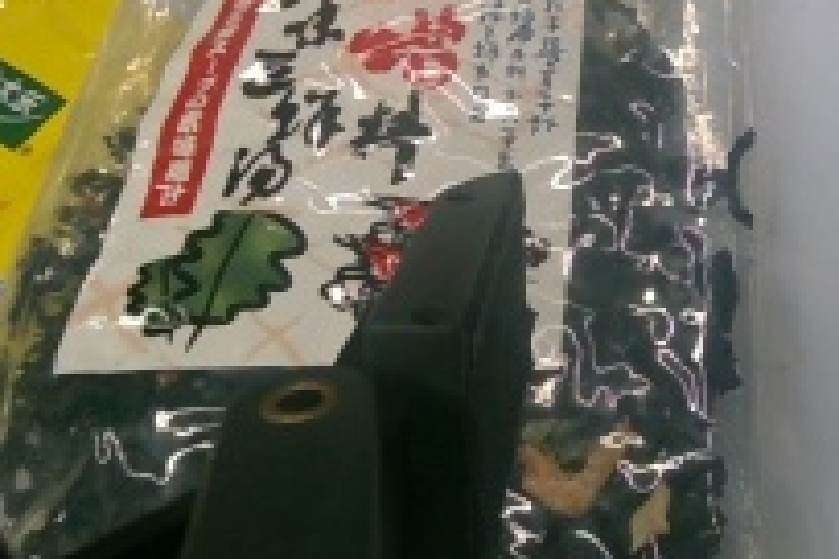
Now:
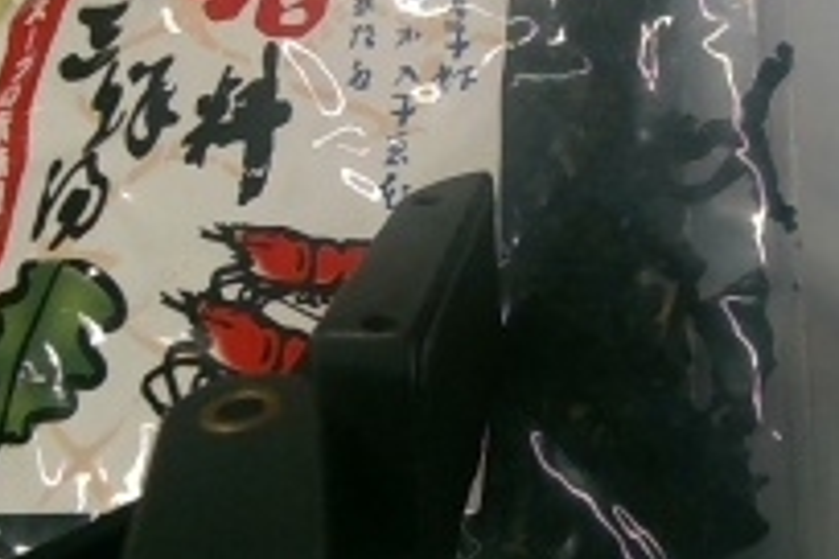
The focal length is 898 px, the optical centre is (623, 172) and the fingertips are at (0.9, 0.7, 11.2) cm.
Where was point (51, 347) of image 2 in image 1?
[247, 265]
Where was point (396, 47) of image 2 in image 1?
[504, 101]
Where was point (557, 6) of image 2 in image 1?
[608, 92]
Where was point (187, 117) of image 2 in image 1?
[351, 128]
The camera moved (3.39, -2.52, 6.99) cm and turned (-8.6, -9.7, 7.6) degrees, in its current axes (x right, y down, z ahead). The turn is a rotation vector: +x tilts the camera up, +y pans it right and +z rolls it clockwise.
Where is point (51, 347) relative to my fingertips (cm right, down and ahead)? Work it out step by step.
Match in image 1: (247, 265)
Lens distortion: small
Without the rotation = (247, 265) rotated by (8.6, 9.7, -7.6) degrees = (423, 165)
Shift in x = 423 - 51 = 372 px
Pixels from centre = 423 - 623 = -200 px
Depth = (focal length × move right - pixels from centre × move ahead) / shift = (898 × 3.39 - (-200) × 6.99) / 372 = (3044.22 - (-1398)) / 372 = 4442.22 / 372 = 11.9 cm
Right of the camera = (x - centre x) × depth / focal length = (51 - 623) × 11.9 / 898 = -7.6 cm
Down from the camera = (y - centre y) × depth / focal length = (347 - 172) × 11.9 / 898 = 2.3 cm
Offset = (right, down, depth) - fingertips = (-7.6, 2.3, 11.9) - (0.9, 0.7, 11.2) = (-8.5, 1.6, 0.7) cm
Between the fingers? no
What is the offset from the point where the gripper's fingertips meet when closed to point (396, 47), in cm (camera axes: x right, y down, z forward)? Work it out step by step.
Match in image 1: (504, 101)
Lens distortion: small
Without the rotation = (504, 101) rotated by (8.6, 9.7, -7.6) degrees = (638, -29)
Shift in x = 638 - 396 = 242 px
Pixels from centre = 638 - 623 = 15 px
Depth = (focal length × move right - pixels from centre × move ahead) / shift = (898 × 3.39 - 15 × 6.99) / 242 = (3044.22 - 104.85) / 242 = 2939.37 / 242 = 12.1 cm
Right of the camera = (x - centre x) × depth / focal length = (396 - 623) × 12.1 / 898 = -3.1 cm
Down from the camera = (y - centre y) × depth / focal length = (47 - 172) × 12.1 / 898 = -1.7 cm
Offset = (right, down, depth) - fingertips = (-3.1, -1.7, 12.1) - (0.9, 0.7, 11.2) = (-4.0, -2.4, 0.9) cm
Between the fingers? no
